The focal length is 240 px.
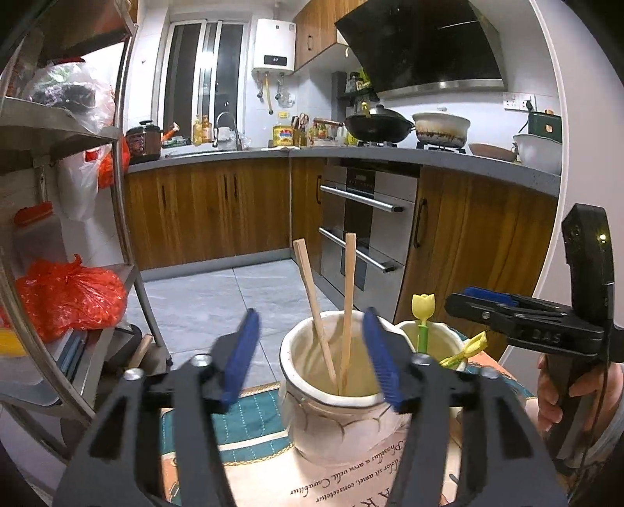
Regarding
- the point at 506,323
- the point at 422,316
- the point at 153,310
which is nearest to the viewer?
the point at 506,323

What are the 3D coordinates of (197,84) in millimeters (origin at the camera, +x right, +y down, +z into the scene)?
(-964, -1484, 1504)

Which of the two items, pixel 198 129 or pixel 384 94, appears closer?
pixel 384 94

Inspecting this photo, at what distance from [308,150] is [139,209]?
1.071 metres

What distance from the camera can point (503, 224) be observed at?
401 mm

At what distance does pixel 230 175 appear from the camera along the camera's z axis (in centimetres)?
136.4

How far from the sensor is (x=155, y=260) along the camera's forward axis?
134.5 cm

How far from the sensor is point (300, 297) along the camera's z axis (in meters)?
1.334

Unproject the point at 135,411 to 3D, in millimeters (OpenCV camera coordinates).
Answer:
(-51, 46, 45)

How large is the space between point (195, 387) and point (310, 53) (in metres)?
1.943

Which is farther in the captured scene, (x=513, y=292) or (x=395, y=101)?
(x=395, y=101)

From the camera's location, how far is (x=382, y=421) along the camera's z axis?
11.6 cm

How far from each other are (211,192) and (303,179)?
0.565 meters

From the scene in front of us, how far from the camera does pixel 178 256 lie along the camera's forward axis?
1.404 meters

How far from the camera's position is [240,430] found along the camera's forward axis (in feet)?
0.601

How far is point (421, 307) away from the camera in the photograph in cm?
20.8

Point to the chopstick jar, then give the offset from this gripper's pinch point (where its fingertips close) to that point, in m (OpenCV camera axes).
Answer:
(332, 406), offset (0.011, 0.040, -0.028)

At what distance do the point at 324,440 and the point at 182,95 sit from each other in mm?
2303
